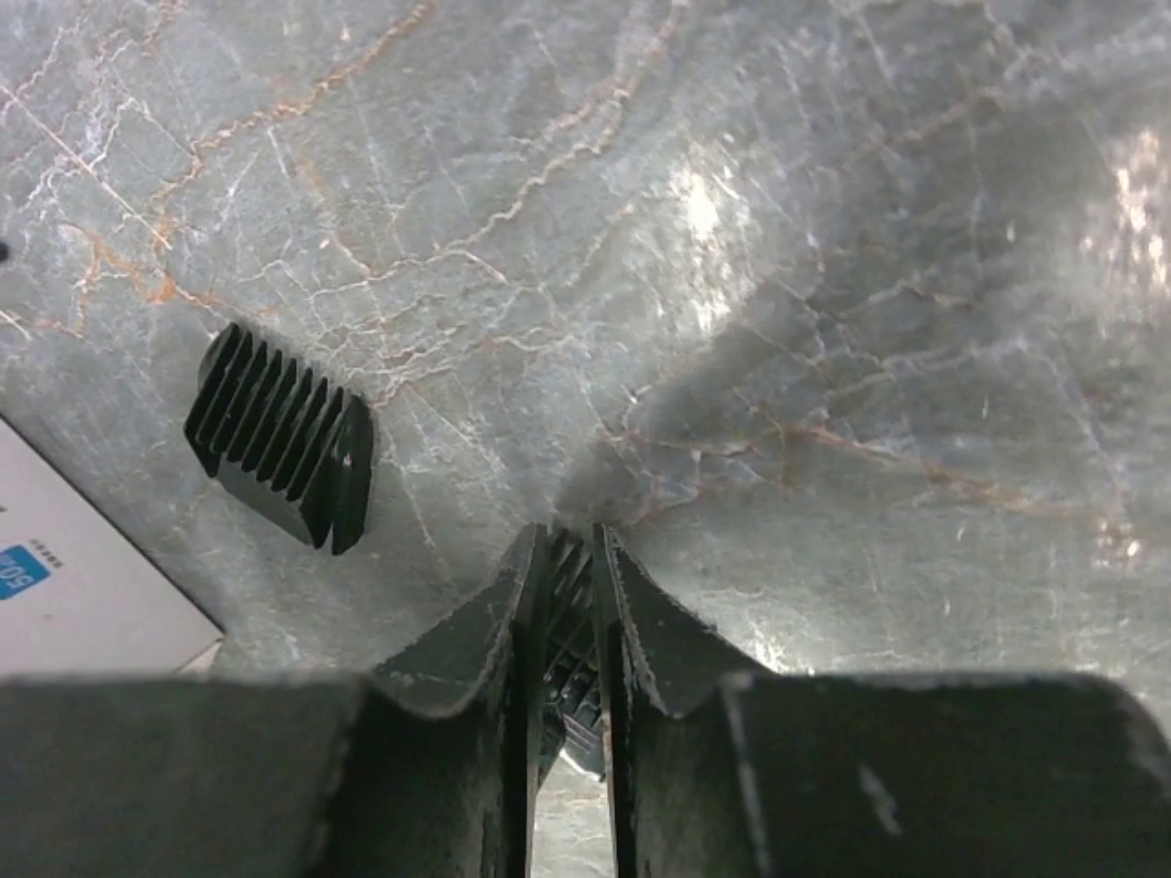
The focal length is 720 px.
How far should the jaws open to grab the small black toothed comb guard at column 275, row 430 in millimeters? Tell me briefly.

Probably around 49mm.

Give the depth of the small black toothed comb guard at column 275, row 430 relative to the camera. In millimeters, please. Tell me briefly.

Around 168mm.

